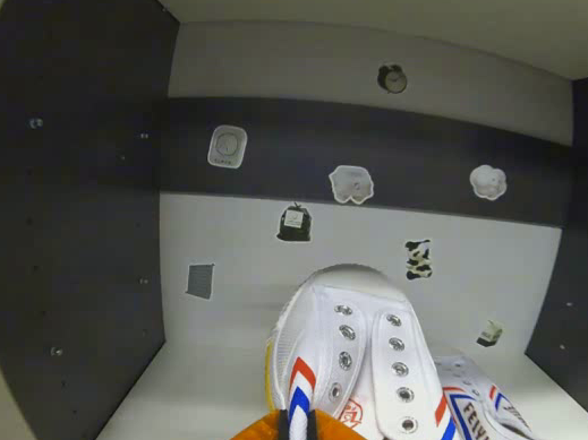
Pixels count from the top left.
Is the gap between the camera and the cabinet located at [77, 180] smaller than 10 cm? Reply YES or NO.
NO.
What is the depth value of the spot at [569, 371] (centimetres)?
29.7 cm.
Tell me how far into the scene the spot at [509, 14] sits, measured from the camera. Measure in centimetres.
23.6 cm.
